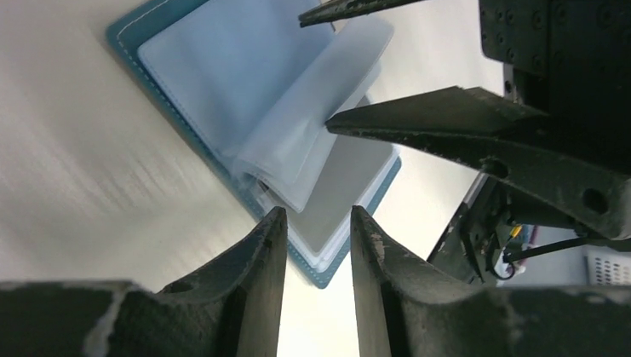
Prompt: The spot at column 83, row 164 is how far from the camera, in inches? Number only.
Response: 5.0

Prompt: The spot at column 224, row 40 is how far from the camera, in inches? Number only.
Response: 6.1

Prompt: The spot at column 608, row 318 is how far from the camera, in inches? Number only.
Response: 1.2

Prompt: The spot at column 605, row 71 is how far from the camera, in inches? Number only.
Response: 4.0

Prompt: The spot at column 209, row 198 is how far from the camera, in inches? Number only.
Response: 6.3

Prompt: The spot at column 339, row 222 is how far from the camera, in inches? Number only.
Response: 7.8

